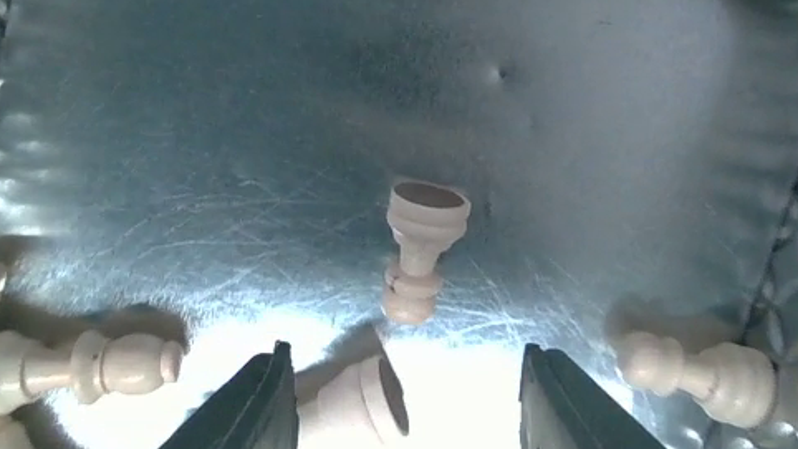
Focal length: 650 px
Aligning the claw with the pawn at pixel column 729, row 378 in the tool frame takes 6.3 centimetres to the right and 2.1 centimetres down.
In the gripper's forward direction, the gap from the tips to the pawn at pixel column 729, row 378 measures 2.4 centimetres.
